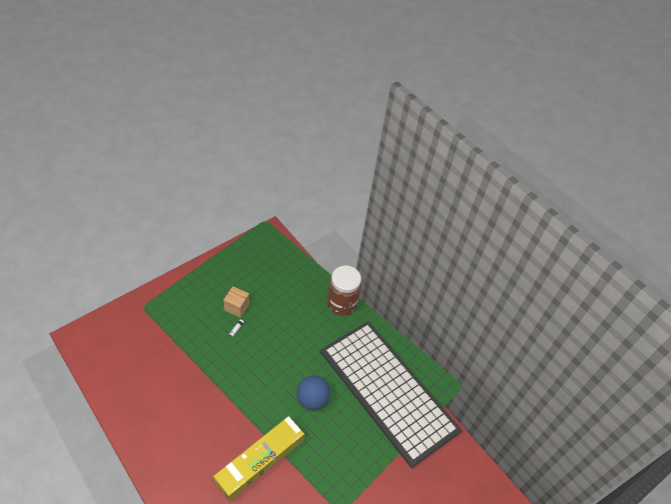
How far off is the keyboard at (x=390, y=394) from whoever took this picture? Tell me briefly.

Its depth is about 4.4 feet.

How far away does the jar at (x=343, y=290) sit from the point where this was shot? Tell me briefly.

That's 4.6 feet.

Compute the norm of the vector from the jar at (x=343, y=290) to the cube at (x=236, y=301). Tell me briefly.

It's about 0.8 feet.

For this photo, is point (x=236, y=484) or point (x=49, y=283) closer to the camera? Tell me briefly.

Point (x=236, y=484) is closer to the camera.

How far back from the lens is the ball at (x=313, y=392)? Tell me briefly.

It's roughly 4.2 feet from the lens.

